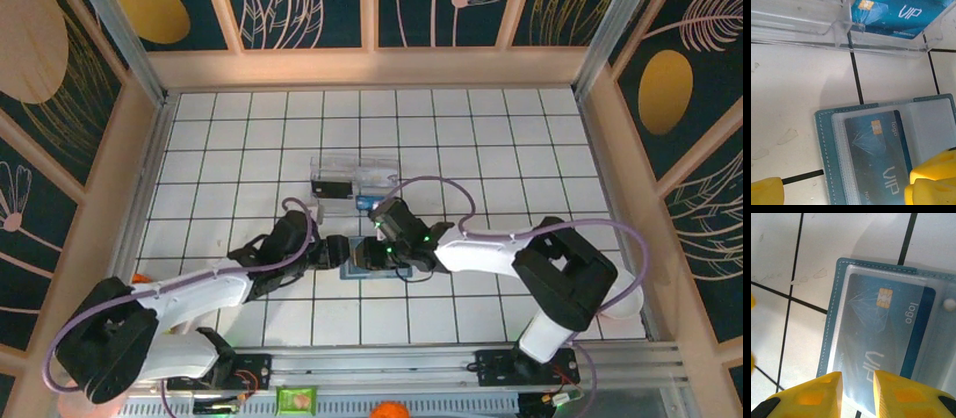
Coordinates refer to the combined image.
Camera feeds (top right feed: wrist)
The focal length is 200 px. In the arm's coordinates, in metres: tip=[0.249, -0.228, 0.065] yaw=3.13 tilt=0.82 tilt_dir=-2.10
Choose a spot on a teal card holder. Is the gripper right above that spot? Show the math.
Teal card holder: pixel (823, 165)
Going straight down, the gripper lands at: (809, 179)
Offset right in the image ≈ 0.008 m
Offset up in the image ≈ 0.010 m
Image right, in the arm's axes = (cos(yaw), sin(yaw)) = (cos(3.13), sin(3.13)) = (-1.000, 0.012)
Image up, in the arm's axes = (-sin(yaw), cos(yaw)) = (-0.012, -1.000)
Move = offset right × image right + offset up × image up = 0.008 × (-1.000, 0.012) + 0.010 × (-0.012, -1.000) = (-0.008, -0.010) m
Goal = tip + move = (0.249, -0.228) + (-0.008, -0.010) = (0.241, -0.238) m
Distance to move = √((-0.008)² + (-0.010)²) = 0.013 m
Lined up (within 0.02 m)? 0.013 < 0.02, so yes
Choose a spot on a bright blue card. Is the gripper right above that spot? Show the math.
Bright blue card: pixel (902, 10)
Going straight down, the gripper lands at: (809, 179)
Offset right in the image ≈ 0.062 m
Offset up in the image ≈ 0.135 m
Image right, in the arm's axes = (cos(yaw), sin(yaw)) = (cos(3.13), sin(3.13)) = (-1.000, 0.012)
Image up, in the arm's axes = (-sin(yaw), cos(yaw)) = (-0.012, -1.000)
Move = offset right × image right + offset up × image up = 0.062 × (-1.000, 0.012) + 0.135 × (-0.012, -1.000) = (-0.064, -0.134) m
Goal = tip + move = (0.249, -0.228) + (-0.064, -0.134) = (0.185, -0.362) m
Distance to move = √((-0.064)² + (-0.134)²) = 0.148 m
Lined up (within 0.02 m)? 0.148 ≥ 0.02, so no
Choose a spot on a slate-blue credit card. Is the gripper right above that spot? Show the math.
Slate-blue credit card: pixel (879, 166)
Going straight down, the gripper lands at: (809, 179)
Offset right in the image ≈ 0.052 m
Offset up in the image ≈ 0.009 m
Image right, in the arm's axes = (cos(yaw), sin(yaw)) = (cos(3.13), sin(3.13)) = (-1.000, 0.012)
Image up, in the arm's axes = (-sin(yaw), cos(yaw)) = (-0.012, -1.000)
Move = offset right × image right + offset up × image up = 0.052 × (-1.000, 0.012) + 0.009 × (-0.012, -1.000) = (-0.052, -0.008) m
Goal = tip + move = (0.249, -0.228) + (-0.052, -0.008) = (0.197, -0.236) m
Distance to move = √((-0.052)² + (-0.008)²) = 0.053 m
Lined up (within 0.02 m)? 0.053 ≥ 0.02, so no
